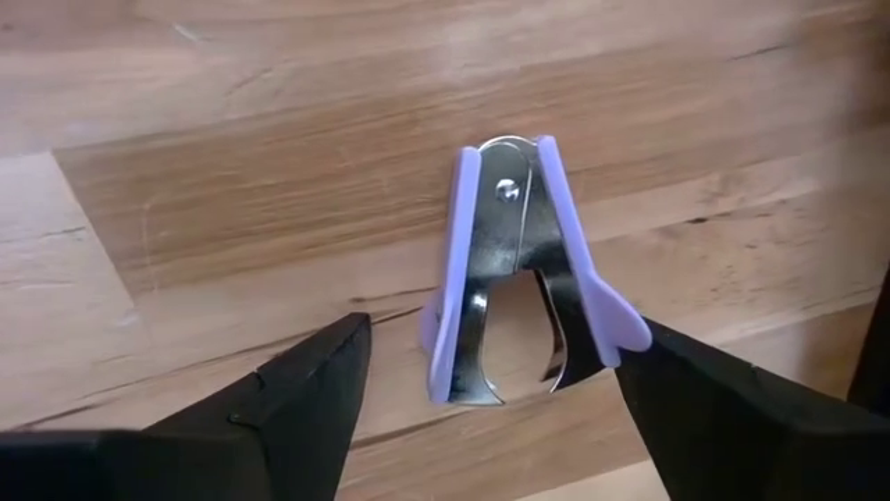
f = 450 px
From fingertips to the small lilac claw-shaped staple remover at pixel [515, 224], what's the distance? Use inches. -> My estimate: 1.1 in.
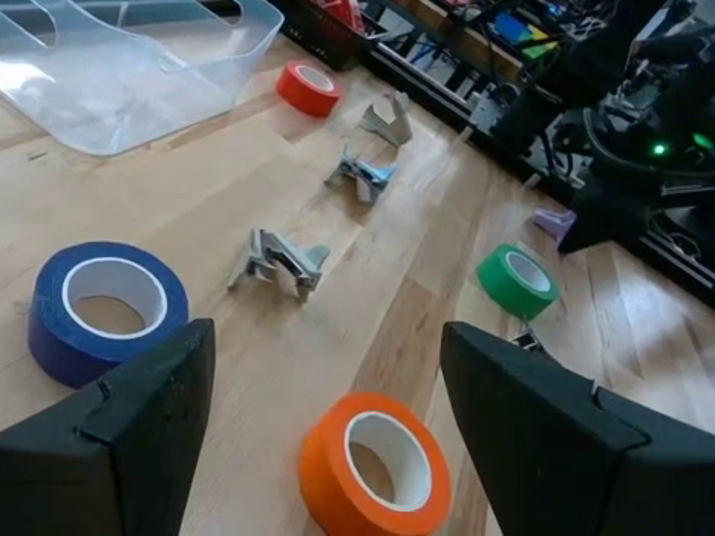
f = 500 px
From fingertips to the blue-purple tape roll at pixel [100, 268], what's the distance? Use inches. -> My estimate: 5.6 in.
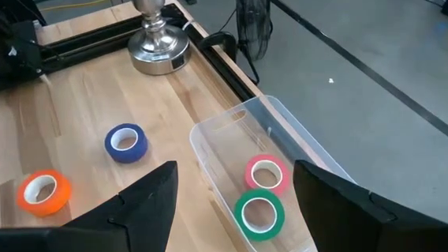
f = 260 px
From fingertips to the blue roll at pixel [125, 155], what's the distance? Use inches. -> My estimate: 12.4 in.
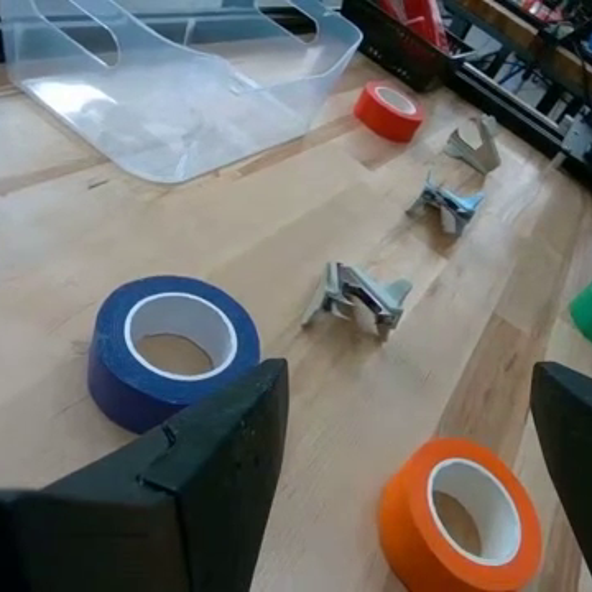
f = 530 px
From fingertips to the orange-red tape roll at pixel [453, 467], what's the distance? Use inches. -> My estimate: 5.2 in.
